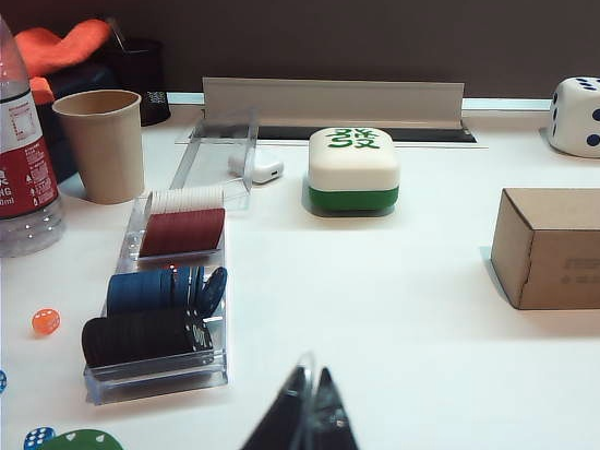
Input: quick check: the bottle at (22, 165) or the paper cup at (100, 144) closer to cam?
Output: the bottle
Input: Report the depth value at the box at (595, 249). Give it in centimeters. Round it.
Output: about 34 cm
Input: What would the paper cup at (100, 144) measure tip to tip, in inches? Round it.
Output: about 4 in
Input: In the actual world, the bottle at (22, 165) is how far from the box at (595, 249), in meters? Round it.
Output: about 0.42 m
